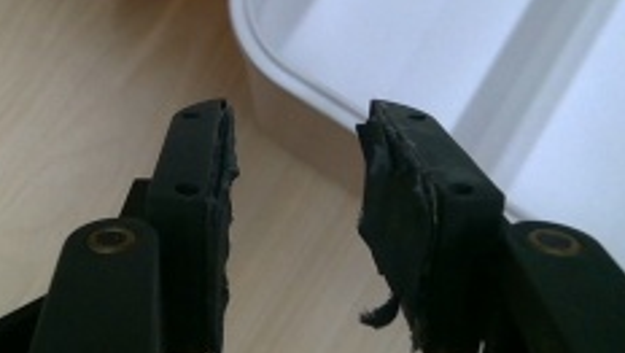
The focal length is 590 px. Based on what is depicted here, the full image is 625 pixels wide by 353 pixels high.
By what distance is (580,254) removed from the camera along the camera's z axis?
73 mm

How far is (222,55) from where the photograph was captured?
10.62 inches

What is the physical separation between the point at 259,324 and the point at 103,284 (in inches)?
8.02

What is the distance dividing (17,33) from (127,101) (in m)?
0.065

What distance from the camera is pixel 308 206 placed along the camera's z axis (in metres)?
0.267

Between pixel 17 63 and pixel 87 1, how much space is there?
0.045 metres

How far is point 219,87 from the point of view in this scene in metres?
0.268

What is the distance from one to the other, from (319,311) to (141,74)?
13.5cm

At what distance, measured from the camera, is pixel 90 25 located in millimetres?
266

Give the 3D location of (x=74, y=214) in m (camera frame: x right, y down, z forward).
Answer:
(-0.108, 0.017, 0.258)

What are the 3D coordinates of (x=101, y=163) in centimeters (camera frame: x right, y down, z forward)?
(-9.7, -0.6, 26.1)

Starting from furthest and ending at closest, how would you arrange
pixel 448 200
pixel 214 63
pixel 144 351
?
pixel 214 63
pixel 448 200
pixel 144 351

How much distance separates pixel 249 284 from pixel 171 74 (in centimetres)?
10.3

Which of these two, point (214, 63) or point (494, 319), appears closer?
point (494, 319)

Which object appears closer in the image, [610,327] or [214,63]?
[610,327]

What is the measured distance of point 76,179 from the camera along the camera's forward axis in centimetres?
25.9

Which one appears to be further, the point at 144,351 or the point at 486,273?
the point at 486,273

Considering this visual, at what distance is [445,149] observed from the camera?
9.0 centimetres

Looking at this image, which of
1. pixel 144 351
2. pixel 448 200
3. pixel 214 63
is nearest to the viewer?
pixel 144 351

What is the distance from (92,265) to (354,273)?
207 mm

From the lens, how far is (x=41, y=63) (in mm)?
262

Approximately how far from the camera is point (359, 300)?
0.265m

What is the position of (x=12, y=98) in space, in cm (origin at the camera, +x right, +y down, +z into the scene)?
(-14.1, -3.6, 26.0)
